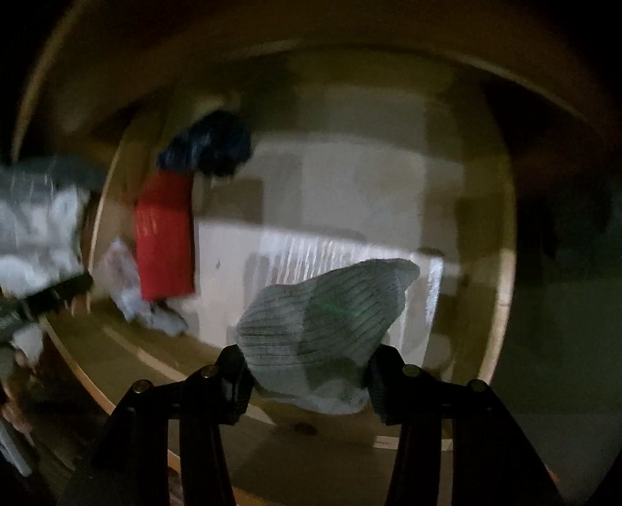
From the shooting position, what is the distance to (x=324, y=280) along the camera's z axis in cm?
10.4

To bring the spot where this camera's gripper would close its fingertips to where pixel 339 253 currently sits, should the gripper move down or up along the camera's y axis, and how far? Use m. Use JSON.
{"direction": "up", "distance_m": 0.047}

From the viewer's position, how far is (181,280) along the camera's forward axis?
0.747 ft

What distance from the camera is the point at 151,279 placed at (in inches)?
8.17

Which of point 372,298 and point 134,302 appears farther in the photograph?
point 134,302

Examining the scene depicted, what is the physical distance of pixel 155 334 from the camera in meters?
0.250

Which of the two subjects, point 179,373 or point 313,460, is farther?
point 179,373

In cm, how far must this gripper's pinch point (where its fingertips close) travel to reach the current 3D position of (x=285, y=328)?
3.8

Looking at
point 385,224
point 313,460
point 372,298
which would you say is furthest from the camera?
point 385,224

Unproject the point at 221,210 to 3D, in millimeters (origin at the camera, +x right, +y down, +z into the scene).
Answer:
(-95, -59, 244)

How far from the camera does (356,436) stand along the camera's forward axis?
14.7 centimetres

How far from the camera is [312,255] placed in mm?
218

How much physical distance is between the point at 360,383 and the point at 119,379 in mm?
220

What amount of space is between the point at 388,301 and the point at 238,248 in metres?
0.176

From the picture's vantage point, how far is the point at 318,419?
16.2cm

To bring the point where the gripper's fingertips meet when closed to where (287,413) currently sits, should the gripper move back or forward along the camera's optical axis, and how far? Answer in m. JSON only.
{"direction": "forward", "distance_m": 0.036}

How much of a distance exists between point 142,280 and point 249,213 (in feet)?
0.451

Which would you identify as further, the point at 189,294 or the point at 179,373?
the point at 189,294

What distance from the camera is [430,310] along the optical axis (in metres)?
0.190

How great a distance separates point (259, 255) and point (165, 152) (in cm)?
16.6

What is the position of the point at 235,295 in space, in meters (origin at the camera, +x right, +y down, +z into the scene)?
(-0.074, 0.030, 0.233)

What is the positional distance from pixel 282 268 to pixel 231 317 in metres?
0.075

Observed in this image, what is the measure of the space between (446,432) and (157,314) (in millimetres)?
292

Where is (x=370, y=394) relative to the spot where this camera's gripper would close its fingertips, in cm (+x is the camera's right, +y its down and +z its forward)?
(2.5, 1.9, -4.0)

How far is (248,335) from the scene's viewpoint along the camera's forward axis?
93 millimetres

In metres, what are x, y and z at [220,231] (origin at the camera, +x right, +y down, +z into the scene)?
(-0.094, -0.036, 0.242)

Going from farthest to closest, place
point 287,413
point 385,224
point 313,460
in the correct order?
point 385,224 > point 287,413 > point 313,460
